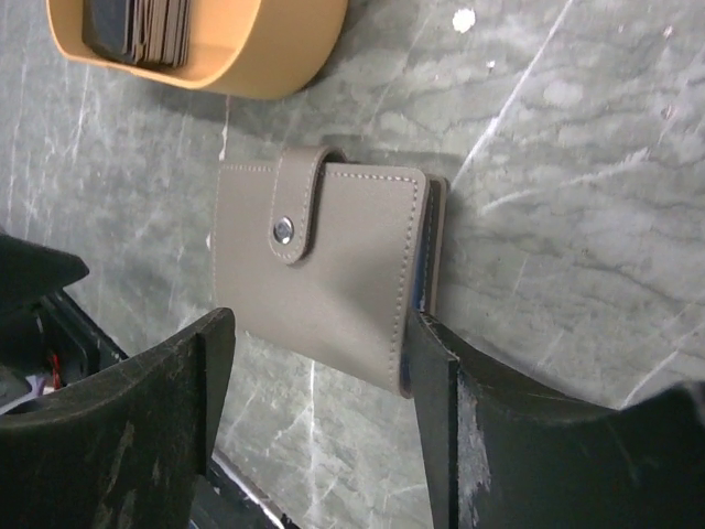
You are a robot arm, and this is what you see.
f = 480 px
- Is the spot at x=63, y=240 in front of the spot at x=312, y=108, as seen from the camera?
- no
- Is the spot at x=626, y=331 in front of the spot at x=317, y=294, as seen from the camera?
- yes
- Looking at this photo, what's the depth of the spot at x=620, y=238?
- 12.5 cm
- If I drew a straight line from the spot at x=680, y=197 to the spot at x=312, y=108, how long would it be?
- 13.0 cm
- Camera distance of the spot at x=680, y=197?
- 11.6 cm
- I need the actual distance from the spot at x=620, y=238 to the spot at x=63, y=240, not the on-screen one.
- 41.7 cm
